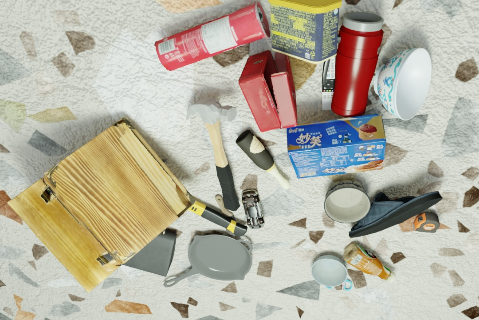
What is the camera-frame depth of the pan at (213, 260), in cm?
124.3
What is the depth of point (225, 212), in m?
1.132
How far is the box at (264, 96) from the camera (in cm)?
84.2
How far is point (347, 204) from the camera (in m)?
1.008
